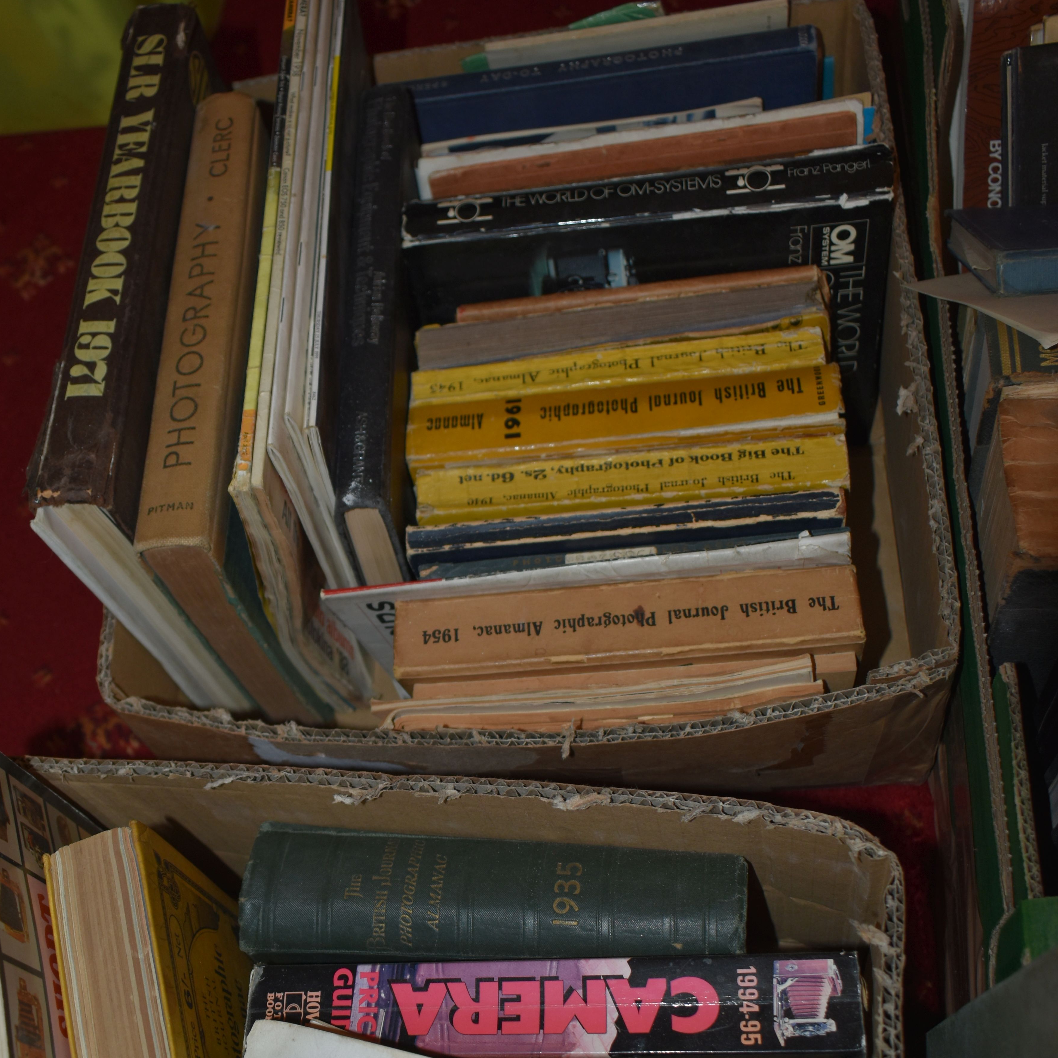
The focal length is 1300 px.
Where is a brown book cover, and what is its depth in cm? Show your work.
Pixel: (210, 411)
Endpoints: (210, 99), (274, 718)
Span in pixels = √((274 - 210)² + (718 - 99)²) = 622 px
Real span ≈ 26.0 cm
Depth = focal length · real span / span in pixels = 1300 · 26.0 / 622 = 54.3 cm
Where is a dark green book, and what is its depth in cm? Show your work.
Pixel: (483, 898)
Endpoints: (244, 891), (745, 906)
Span in pixels = √((745 - 244)² + (906 - 891)²) = 501 px
Real span ≈ 18.0 cm
Depth = focal length · real span / span in pixels = 1300 · 18.0 / 501 = 46.7 cm
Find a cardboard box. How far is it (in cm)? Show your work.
Pixel: (736, 741)
Endpoints: (163, 755), (937, 461)
Span in pixels = √((937 - 163)² + (755 - 461)²) = 828 px
Real span ≈ 34.5 cm
Depth = focal length · real span / span in pixels = 1300 · 34.5 / 828 = 54.2 cm
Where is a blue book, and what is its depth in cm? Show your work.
Pixel: (621, 83)
Endpoints: (417, 112), (818, 58)
Span in pixels = √((818 - 417)² + (112 - 58)²) = 405 px
Real span ≈ 18.9 cm
Depth = focal length · real span / span in pixels = 1300 · 18.9 / 405 = 60.7 cm
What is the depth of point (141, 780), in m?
0.494
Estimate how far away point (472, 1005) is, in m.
0.445
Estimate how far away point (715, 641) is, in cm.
51.0
